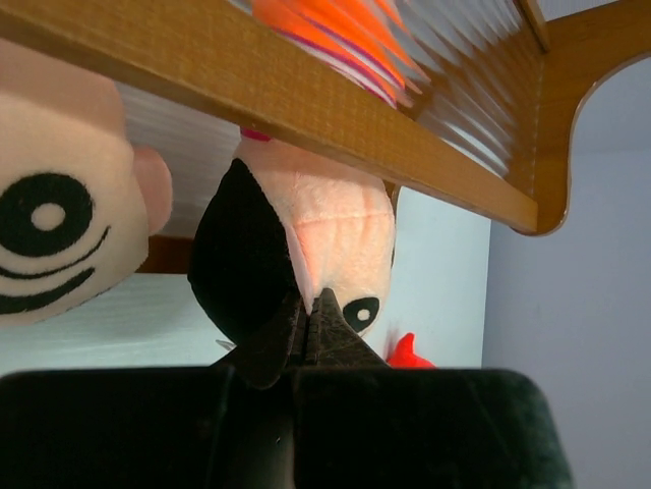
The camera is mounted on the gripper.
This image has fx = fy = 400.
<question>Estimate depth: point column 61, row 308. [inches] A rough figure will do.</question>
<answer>5 inches</answer>
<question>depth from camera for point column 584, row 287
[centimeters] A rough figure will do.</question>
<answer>63 centimeters</answer>
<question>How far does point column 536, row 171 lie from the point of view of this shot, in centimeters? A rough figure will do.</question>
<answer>28 centimeters</answer>
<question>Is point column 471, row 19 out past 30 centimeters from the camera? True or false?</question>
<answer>false</answer>
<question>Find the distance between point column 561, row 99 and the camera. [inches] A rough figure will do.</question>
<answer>11 inches</answer>
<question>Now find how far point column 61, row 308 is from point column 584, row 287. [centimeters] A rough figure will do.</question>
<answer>71 centimeters</answer>
